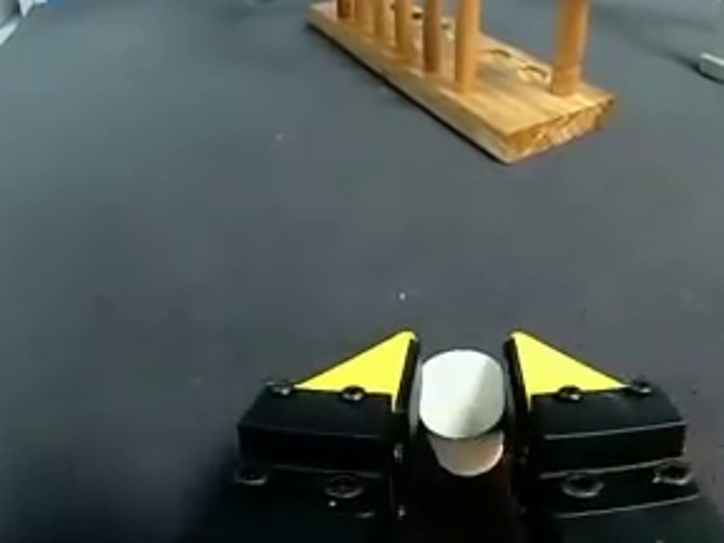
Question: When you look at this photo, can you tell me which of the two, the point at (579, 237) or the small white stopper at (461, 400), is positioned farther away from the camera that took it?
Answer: the point at (579, 237)

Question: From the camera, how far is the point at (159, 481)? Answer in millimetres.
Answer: ~122 mm

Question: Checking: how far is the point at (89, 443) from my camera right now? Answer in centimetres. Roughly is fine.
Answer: ~13 cm

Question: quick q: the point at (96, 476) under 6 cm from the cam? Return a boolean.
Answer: false

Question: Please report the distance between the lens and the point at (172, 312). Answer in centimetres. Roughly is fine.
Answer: ~17 cm

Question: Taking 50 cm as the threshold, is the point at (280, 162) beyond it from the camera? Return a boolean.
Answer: false

